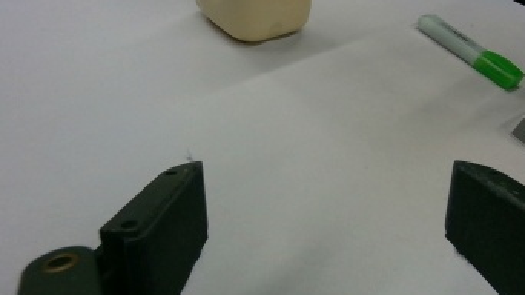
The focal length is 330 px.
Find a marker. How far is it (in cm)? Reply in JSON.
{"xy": [493, 66], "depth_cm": 30.9}
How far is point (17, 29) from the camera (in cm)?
24.5
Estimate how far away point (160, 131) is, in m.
0.20
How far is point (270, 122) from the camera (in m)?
0.22
